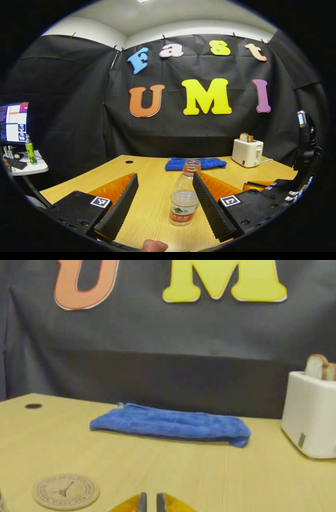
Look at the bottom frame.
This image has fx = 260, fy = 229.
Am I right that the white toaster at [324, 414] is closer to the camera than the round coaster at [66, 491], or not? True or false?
false
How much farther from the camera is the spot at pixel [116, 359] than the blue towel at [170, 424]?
0.232 metres
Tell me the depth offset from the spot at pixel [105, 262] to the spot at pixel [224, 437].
-0.253 metres
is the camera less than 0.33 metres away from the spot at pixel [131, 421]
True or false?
false
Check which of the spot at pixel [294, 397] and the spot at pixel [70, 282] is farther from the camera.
the spot at pixel [70, 282]
